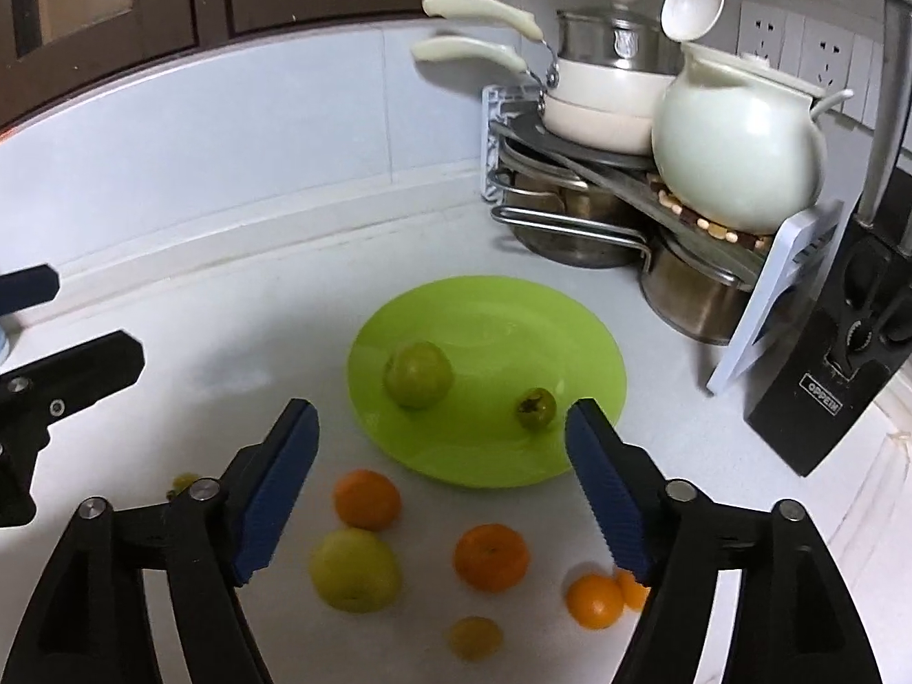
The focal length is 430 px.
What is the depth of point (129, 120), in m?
0.35
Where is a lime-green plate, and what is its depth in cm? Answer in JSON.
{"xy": [505, 311], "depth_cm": 39.0}
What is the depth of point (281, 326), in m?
0.39
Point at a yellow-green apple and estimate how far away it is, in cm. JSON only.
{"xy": [355, 569], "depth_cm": 17.7}
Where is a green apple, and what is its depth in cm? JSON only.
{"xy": [417, 374], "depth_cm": 28.5}
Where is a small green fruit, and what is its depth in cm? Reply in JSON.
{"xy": [536, 409], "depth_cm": 27.5}
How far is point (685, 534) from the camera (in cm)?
5.8
